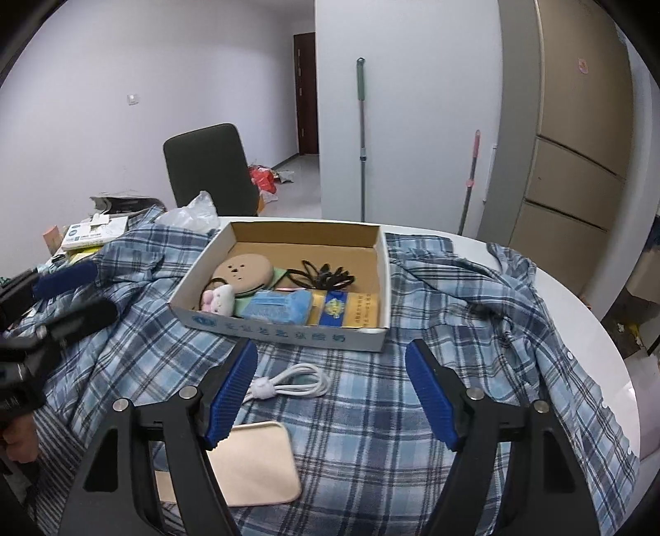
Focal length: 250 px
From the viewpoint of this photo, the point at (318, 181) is 113.1 in away.
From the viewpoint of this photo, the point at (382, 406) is 7.9 in away.
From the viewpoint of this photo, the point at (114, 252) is 11.8 in away.
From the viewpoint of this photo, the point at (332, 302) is 10.9 in away.
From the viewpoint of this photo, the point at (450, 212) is 50.5 in away.
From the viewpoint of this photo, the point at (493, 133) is 36.9 in away.
